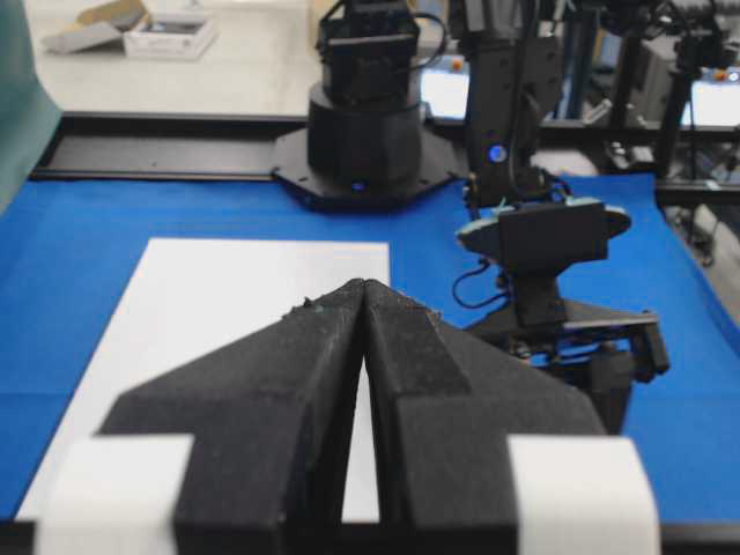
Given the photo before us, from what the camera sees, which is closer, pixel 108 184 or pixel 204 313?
pixel 204 313

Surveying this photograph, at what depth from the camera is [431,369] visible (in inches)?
2.94

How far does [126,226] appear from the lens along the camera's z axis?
681 millimetres

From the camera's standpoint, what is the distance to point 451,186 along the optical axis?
2.470 ft

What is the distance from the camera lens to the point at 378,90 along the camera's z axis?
2.156 feet

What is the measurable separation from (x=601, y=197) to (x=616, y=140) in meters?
0.182

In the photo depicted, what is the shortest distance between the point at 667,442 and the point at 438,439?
0.154 ft

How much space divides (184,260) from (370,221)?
176 millimetres

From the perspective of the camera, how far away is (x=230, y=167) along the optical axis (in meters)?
0.787

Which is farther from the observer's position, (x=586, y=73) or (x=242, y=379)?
(x=586, y=73)

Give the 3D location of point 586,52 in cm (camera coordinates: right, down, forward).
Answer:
(55.7, -53.5, 177.9)

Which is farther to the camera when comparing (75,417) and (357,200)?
(357,200)

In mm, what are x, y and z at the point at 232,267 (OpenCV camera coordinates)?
(-105, -5, 623)

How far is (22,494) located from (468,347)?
0.188ft

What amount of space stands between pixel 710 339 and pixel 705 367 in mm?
507

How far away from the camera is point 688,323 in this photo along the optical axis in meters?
0.570

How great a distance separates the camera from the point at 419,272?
2.044 feet

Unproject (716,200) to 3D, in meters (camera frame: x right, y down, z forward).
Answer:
(0.376, -0.076, 0.767)

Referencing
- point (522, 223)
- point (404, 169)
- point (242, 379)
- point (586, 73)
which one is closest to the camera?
point (242, 379)

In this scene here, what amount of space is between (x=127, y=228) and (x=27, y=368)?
597mm

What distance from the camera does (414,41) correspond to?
62.8cm

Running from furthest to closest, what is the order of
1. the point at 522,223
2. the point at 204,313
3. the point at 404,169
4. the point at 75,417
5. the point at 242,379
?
the point at 404,169 → the point at 522,223 → the point at 204,313 → the point at 75,417 → the point at 242,379

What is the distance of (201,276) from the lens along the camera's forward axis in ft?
1.998
